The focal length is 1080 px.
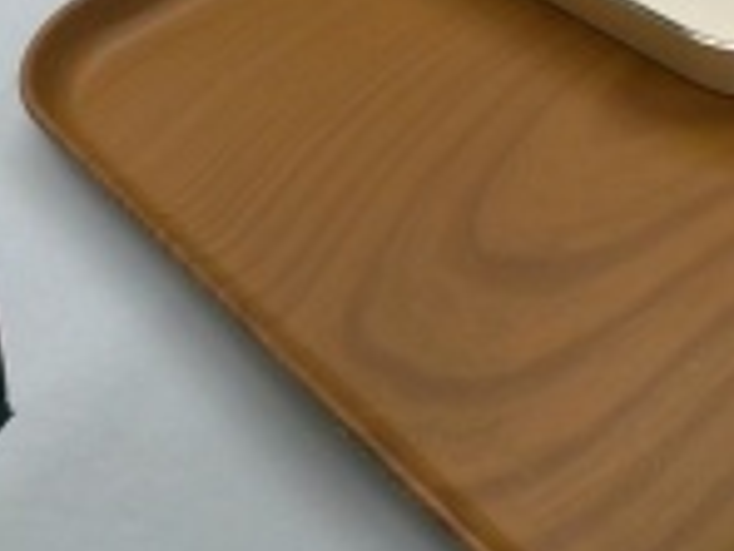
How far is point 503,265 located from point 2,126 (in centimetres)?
12.7

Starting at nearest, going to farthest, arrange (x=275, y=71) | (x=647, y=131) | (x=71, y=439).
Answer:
1. (x=71, y=439)
2. (x=647, y=131)
3. (x=275, y=71)

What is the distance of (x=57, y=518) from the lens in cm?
19.1

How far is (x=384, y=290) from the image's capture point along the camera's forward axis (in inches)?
8.28

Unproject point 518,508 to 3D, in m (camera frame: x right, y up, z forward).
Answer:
(0.025, -0.038, 0.178)

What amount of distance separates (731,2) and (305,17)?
0.104 meters

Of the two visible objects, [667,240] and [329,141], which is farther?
[329,141]

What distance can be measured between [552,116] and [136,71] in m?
0.101

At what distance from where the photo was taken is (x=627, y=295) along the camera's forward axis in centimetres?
20.3

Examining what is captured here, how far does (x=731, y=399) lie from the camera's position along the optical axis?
18.6cm

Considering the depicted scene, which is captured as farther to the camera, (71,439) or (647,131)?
(647,131)

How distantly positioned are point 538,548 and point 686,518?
0.025 metres

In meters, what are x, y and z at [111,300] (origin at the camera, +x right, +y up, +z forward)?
(-0.051, -0.005, 0.221)

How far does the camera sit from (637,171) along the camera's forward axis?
0.222 m

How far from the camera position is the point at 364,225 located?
221 millimetres

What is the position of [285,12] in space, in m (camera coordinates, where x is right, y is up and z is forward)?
(-0.020, 0.066, 0.270)

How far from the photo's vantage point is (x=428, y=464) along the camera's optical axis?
0.185m

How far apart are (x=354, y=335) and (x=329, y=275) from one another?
0.052 feet

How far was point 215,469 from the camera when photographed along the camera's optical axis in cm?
19.4

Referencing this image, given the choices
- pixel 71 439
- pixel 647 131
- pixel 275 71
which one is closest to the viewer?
pixel 71 439

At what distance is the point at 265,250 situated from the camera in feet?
0.724

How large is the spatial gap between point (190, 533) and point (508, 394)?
0.195ft
